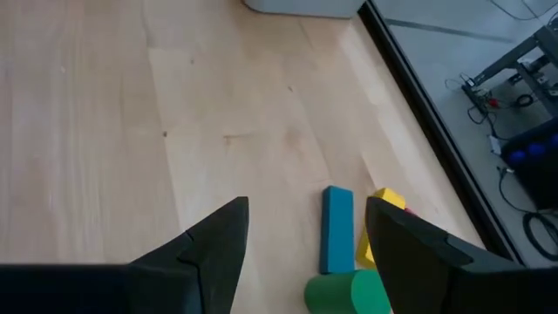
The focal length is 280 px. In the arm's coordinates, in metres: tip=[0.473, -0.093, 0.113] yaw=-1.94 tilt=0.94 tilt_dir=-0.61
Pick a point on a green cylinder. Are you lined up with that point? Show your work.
Green cylinder: pixel (349, 292)
Going straight down, the gripper lands at: (246, 263)
Offset right in the picture: about 0.051 m
Offset up in the picture: about -0.023 m
Picture right, in the arm's axes = (cos(yaw), sin(yaw)) = (cos(-1.94), sin(-1.94)) = (-0.361, -0.933)
Picture up, in the arm's axes = (-sin(yaw), cos(yaw)) = (0.933, -0.361)
Move = offset right * picture right + offset up * picture up = 0.051 * (-0.361, -0.933) + (-0.023) * (0.933, -0.361) = (-0.040, -0.039) m
Goal = tip + move = (0.473, -0.093) + (-0.040, -0.039) = (0.433, -0.132) m
Distance to move = sqrt((-0.040)^2 + (-0.039)^2) = 0.056 m
Lined up (within 0.02 m)? 0.056 >= 0.02, so no
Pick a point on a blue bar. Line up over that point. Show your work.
Blue bar: pixel (337, 228)
Going straight down, the gripper lands at: (246, 263)
Offset right in the picture: about 0.071 m
Offset up in the picture: about 0.029 m
Picture right, in the arm's axes = (cos(yaw), sin(yaw)) = (cos(-1.94), sin(-1.94)) = (-0.361, -0.933)
Picture up, in the arm's axes = (-sin(yaw), cos(yaw)) = (0.933, -0.361)
Move = offset right * picture right + offset up * picture up = 0.071 * (-0.361, -0.933) + 0.029 * (0.933, -0.361) = (0.001, -0.077) m
Goal = tip + move = (0.473, -0.093) + (0.001, -0.077) = (0.474, -0.170) m
Distance to move = sqrt(0.001^2 + (-0.077)^2) = 0.077 m
Already lined up (within 0.02 m)? 0.077 >= 0.02, so no
